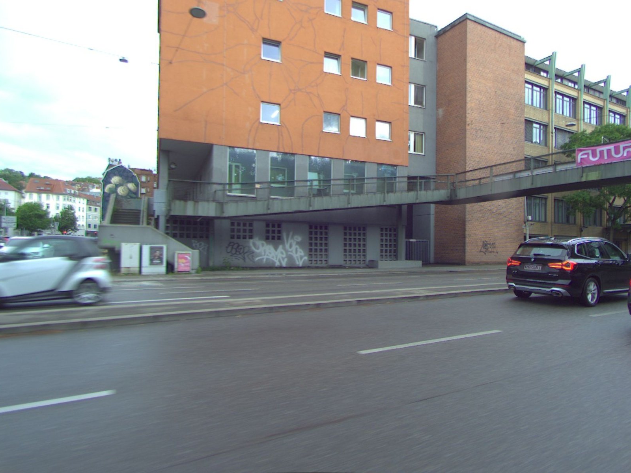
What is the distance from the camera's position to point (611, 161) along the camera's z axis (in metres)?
19.1

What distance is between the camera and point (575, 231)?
4686cm

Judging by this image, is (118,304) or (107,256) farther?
(107,256)

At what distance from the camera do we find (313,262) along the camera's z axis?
26213 mm

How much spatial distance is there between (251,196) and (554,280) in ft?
50.7

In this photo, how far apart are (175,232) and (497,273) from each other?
18.6 metres

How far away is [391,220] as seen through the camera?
2864cm

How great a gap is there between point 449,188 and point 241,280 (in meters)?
17.1

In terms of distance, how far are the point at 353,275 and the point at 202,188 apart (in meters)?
14.8

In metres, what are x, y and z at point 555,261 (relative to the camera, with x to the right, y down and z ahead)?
(5.50, 0.54, 8.89)

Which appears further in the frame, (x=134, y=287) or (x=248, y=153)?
(x=248, y=153)

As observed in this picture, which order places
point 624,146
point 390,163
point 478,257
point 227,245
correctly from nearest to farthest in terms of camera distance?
point 624,146 → point 227,245 → point 390,163 → point 478,257

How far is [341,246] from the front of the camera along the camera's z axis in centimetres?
2702

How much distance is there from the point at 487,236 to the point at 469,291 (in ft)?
76.7

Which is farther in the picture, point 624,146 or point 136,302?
point 624,146

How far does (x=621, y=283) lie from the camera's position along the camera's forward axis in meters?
6.22

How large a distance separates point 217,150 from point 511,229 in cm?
2541

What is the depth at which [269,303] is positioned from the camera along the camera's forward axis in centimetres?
820

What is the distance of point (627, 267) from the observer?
6.05 meters

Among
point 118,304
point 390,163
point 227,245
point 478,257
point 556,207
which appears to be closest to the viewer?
point 118,304

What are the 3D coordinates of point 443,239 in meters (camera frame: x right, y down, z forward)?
(10.70, 0.22, 32.56)

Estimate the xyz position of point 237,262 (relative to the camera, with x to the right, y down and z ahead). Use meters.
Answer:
(-4.80, 1.54, 23.85)

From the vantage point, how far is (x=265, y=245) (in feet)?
81.9
